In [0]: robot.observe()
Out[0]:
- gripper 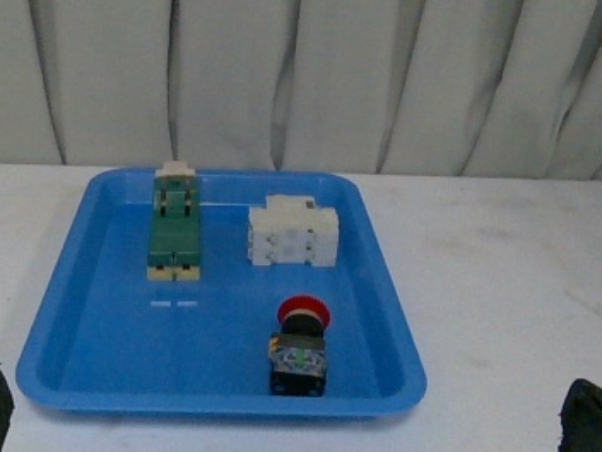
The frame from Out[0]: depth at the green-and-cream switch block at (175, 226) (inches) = 22.9
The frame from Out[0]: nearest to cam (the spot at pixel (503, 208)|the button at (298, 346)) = button at (298, 346)
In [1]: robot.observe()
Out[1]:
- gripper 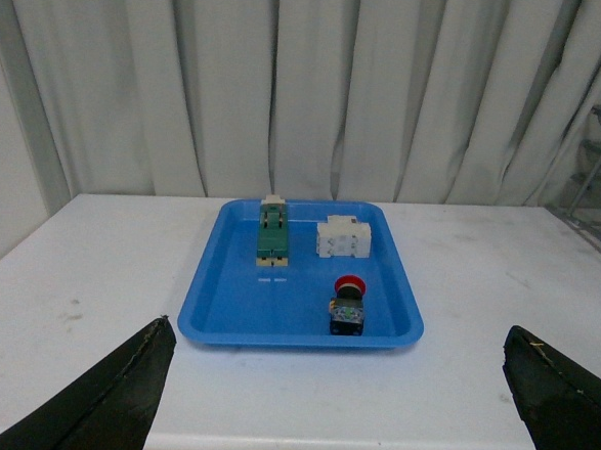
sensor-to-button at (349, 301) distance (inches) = 18.0
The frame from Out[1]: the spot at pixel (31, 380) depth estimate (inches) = 15.6
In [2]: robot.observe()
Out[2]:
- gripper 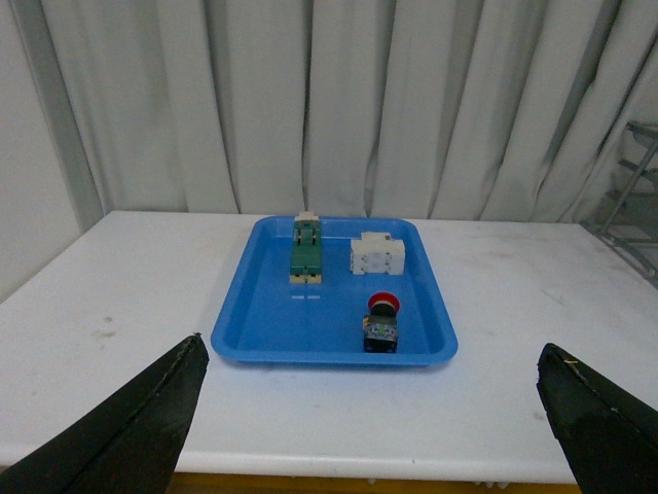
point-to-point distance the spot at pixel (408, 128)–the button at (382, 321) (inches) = 13.5
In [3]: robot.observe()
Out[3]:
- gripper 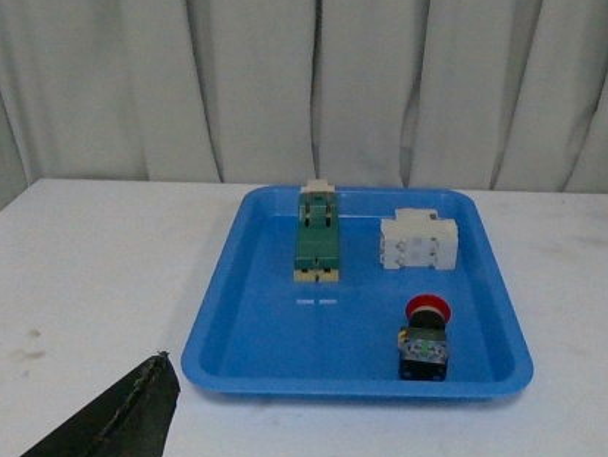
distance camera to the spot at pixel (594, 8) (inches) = 24.0
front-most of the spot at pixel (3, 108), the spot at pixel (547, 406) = spot at pixel (547, 406)
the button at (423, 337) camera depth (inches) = 17.9
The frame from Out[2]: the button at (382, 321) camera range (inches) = 17.9
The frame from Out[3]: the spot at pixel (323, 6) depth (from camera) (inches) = 24.7
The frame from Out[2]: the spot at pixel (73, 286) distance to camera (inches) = 22.2
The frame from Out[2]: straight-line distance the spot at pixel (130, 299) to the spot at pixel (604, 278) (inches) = 26.7
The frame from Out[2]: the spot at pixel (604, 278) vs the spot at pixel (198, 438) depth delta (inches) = 9.3
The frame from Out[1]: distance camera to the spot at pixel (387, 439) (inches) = 13.9
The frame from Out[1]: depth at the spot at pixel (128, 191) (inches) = 29.9
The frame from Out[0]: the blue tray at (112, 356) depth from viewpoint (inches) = 18.9
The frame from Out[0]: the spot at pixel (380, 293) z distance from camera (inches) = 20.9
